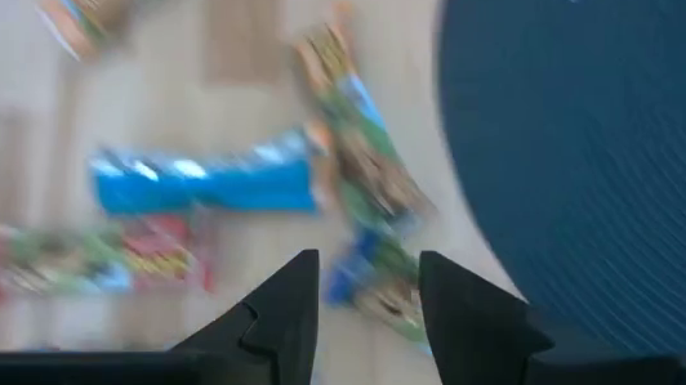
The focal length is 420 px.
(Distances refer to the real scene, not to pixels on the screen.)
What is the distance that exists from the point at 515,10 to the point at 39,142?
27.3cm

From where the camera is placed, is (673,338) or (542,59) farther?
(542,59)

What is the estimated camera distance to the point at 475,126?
208 millimetres

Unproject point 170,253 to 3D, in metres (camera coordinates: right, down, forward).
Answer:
(-0.081, 0.029, 0.195)

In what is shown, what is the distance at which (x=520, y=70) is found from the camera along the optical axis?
211 mm

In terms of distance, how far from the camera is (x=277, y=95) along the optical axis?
8.82 inches

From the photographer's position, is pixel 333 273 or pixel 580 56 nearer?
pixel 333 273

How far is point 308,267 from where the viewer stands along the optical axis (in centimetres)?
9.3

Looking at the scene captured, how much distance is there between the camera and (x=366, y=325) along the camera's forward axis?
19.5cm

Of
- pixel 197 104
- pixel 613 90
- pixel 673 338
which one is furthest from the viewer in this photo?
pixel 197 104

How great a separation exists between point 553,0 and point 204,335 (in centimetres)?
23.4

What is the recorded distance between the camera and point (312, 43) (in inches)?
8.26

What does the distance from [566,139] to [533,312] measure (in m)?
0.16

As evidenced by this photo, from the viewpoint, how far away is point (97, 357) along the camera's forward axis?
3.5 cm

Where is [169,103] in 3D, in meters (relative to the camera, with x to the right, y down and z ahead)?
(-0.097, -0.050, 0.231)

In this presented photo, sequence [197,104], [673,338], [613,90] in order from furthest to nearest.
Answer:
[197,104] → [613,90] → [673,338]

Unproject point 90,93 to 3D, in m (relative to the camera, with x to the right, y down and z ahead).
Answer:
(-0.147, -0.058, 0.238)

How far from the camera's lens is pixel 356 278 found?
0.610ft

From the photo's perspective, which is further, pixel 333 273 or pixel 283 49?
pixel 283 49

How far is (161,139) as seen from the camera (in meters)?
0.23

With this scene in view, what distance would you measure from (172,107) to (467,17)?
0.545ft

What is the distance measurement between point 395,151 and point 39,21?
0.24m
